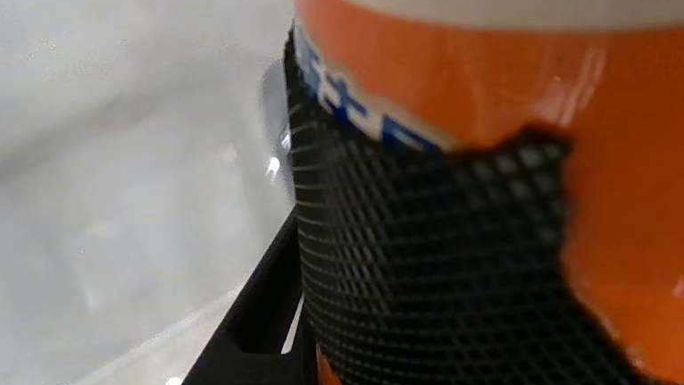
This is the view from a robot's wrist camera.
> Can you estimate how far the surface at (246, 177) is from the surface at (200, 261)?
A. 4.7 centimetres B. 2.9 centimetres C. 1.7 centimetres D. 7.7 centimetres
D
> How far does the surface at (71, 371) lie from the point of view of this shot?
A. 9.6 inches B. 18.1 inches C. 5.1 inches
B
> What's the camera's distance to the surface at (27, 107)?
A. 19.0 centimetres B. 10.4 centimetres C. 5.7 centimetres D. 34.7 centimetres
D
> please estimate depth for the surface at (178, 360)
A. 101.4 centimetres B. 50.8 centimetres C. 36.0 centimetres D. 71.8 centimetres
B
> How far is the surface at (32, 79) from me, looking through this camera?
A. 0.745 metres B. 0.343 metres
B
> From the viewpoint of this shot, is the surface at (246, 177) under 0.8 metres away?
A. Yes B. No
A
